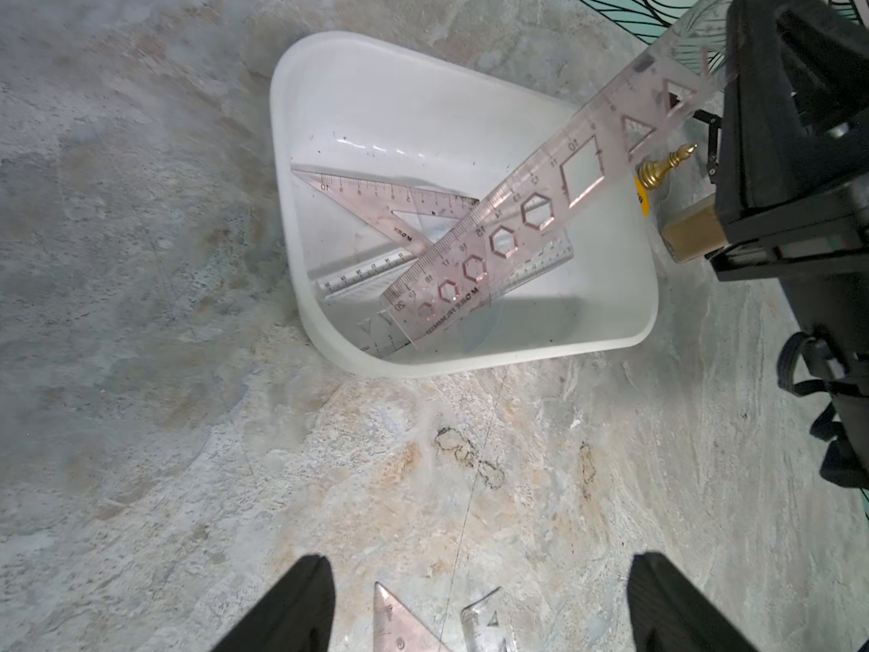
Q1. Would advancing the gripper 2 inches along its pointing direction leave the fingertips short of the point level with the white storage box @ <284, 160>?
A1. Yes.

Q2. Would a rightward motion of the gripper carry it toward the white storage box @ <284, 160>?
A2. No.

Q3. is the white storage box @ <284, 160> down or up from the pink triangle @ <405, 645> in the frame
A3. Up.

